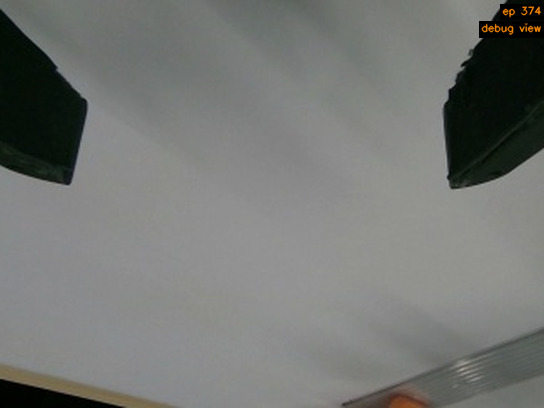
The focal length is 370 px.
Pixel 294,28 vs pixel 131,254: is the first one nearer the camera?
Yes

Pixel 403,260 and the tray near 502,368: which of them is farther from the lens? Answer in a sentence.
The tray near 502,368 is deeper.

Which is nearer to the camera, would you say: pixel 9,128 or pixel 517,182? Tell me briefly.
Should be pixel 9,128.

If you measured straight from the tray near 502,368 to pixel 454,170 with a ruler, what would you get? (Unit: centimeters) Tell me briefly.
approx 35.9 cm

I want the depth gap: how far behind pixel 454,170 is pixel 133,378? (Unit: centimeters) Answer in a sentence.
The gap is 27.6 cm.

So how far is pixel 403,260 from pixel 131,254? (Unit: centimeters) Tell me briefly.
Around 17.0 cm.

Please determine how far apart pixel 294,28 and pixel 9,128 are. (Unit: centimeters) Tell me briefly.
Somewhere around 10.2 cm.

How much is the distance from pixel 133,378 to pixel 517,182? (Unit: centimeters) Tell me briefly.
Looks like 35.6 cm.

